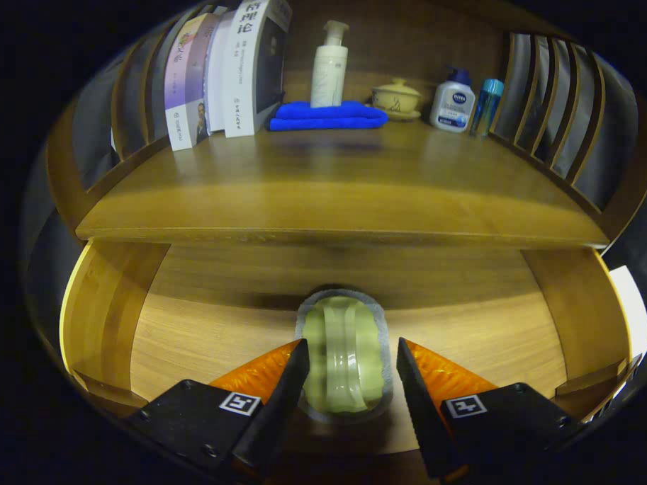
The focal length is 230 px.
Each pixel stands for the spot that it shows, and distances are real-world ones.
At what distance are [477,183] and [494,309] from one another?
150mm

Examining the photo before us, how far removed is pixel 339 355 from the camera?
0.122 metres

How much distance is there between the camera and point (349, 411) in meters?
0.100

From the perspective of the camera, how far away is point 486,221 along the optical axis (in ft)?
0.375

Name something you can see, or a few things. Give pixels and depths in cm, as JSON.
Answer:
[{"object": "glossy countertop", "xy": [341, 186], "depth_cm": 13.8}, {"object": "open wooden drawer", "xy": [200, 321], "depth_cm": 18.4}]

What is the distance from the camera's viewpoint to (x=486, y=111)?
9.39 inches

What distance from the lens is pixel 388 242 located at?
11.0 centimetres

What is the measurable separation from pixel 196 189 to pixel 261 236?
3.08 inches

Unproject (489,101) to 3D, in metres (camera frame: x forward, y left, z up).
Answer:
(0.222, -0.239, 0.260)

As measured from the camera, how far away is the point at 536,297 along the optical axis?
18.7cm

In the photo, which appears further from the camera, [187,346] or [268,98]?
[268,98]

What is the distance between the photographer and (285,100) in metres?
0.324

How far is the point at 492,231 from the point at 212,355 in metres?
0.233

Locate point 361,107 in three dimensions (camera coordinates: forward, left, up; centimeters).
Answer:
(22.8, -3.6, 18.4)

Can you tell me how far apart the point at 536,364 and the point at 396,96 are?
1.355ft

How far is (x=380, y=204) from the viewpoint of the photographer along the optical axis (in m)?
0.124

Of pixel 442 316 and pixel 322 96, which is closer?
pixel 442 316

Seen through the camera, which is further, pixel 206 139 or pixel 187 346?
pixel 206 139
